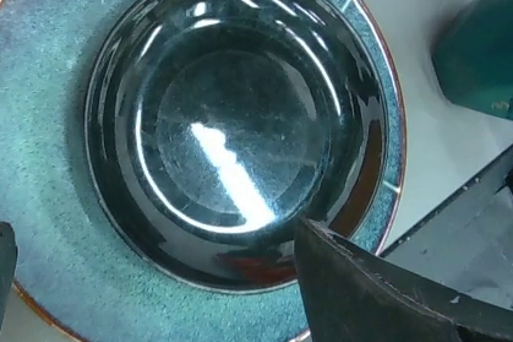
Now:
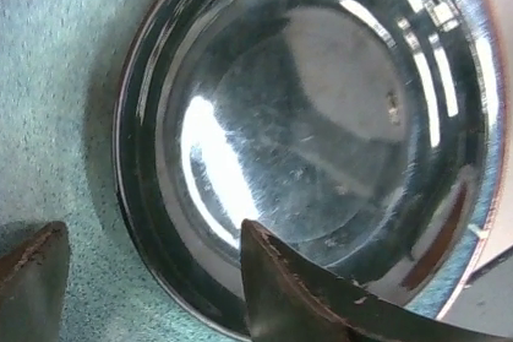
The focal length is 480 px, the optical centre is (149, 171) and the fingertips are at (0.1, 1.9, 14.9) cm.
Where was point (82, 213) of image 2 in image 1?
[72, 212]
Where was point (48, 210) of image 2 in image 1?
[46, 211]
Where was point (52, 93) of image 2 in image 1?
[38, 126]
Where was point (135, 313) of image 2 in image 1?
[123, 283]
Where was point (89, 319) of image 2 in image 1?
[87, 289]
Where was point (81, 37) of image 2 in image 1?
[54, 83]
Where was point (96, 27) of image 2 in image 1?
[64, 75]
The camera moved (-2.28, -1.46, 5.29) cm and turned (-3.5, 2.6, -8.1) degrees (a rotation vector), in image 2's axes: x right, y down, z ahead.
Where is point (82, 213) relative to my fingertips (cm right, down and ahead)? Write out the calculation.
In image 1: (72, 212)
Lens distortion: small
With the camera's turn undone = (72, 212) rotated by (3.5, -2.6, 8.1) degrees = (47, 170)
Shift in y = 170 − 213 = -43 px
Pixels from centre = 170 − 171 = -1 px
Depth = (focal length × move down − pixels from centre × move ahead) ÷ shift = (480 × (-1.46) − (-1) × 5.29) ÷ (-43) = (-700.8 − (-5.29)) ÷ (-43) = -695.51 ÷ (-43) = 16.2 cm
Right of the camera = (x − centre x) × depth ÷ focal length = (82 − 149) × 16.2 ÷ 480 = -2.3 cm
Down from the camera = (y − centre y) × depth ÷ focal length = (213 − 171) × 16.2 ÷ 480 = 1.4 cm
Offset = (right, down, depth) − fingertips = (-2.3, 1.4, 16.2) − (0.1, 1.9, 14.9) = (-2.4, -0.5, 1.3) cm
Between the fingers? maybe
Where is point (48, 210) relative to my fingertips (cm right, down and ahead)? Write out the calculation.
In image 1: (46, 211)
Lens distortion: small
With the camera's turn undone = (46, 211) rotated by (3.5, -2.6, 8.1) degrees = (21, 165)
Shift in y = 165 − 210 = -45 px
Pixels from centre = 165 − 171 = -6 px
Depth = (focal length × move down − pixels from centre × move ahead) ÷ shift = (480 × (-1.46) − (-6) × 5.29) ÷ (-45) = (-700.8 − (-31.74)) ÷ (-45) = -669.06 ÷ (-45) = 14.9 cm
Right of the camera = (x − centre x) × depth ÷ focal length = (48 − 149) × 14.9 ÷ 480 = -3.1 cm
Down from the camera = (y − centre y) × depth ÷ focal length = (210 − 171) × 14.9 ÷ 480 = 1.2 cm
Offset = (right, down, depth) − fingertips = (-3.1, 1.2, 14.9) − (0.1, 1.9, 14.9) = (-3.2, -0.7, 0.0) cm
Between the fingers? maybe
